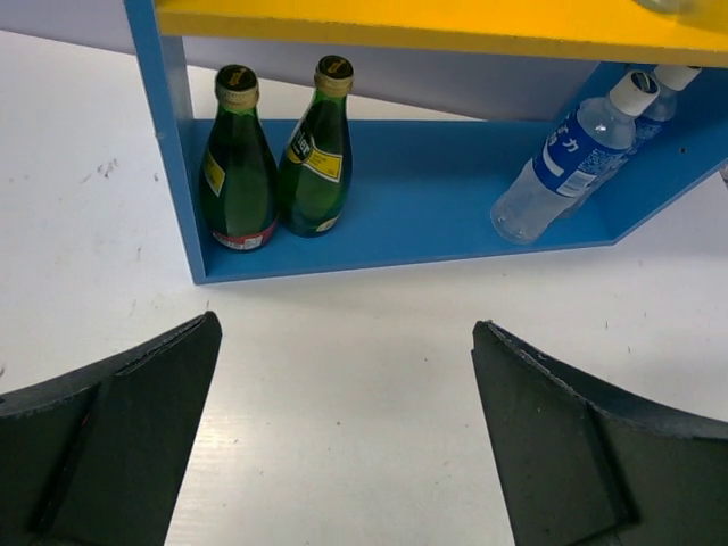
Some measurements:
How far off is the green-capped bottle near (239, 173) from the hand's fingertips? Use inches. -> 9.2 inches
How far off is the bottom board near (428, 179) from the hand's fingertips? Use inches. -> 16.6 inches
